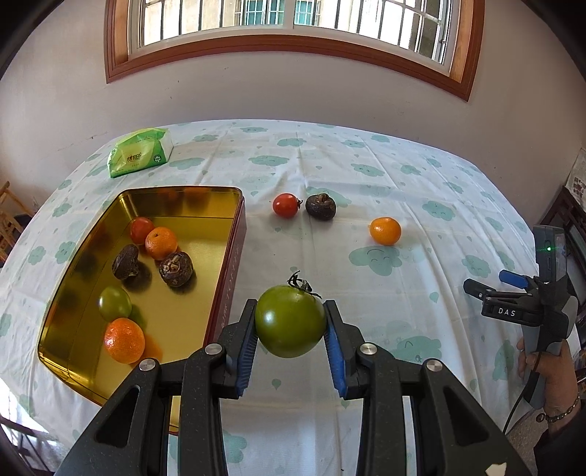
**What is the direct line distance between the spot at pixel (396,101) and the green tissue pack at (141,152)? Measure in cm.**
Roughly 85.2 centimetres.

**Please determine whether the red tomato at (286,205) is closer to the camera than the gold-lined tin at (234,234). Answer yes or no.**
no

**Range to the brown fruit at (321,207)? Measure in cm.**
Estimated at 27.1 centimetres.

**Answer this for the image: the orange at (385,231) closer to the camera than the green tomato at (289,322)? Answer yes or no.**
no

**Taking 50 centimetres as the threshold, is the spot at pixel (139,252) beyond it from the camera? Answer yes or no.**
no

